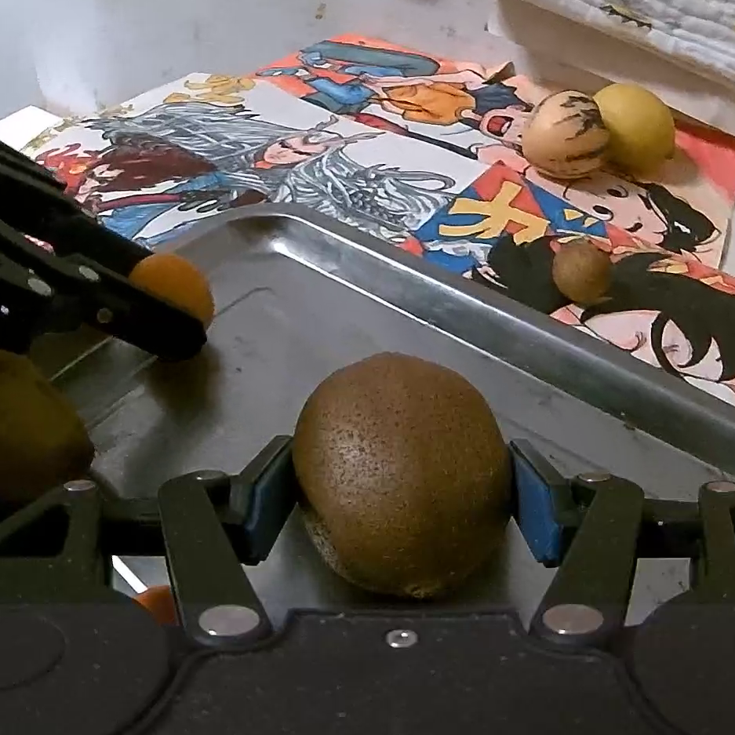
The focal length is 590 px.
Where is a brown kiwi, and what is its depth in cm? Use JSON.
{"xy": [402, 454], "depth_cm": 11.8}
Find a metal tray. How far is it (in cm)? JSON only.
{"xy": [310, 295], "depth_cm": 24.1}
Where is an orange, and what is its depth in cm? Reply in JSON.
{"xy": [170, 277], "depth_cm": 19.4}
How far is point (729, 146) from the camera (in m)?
0.367
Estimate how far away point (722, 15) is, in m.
0.305
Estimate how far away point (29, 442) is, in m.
0.136
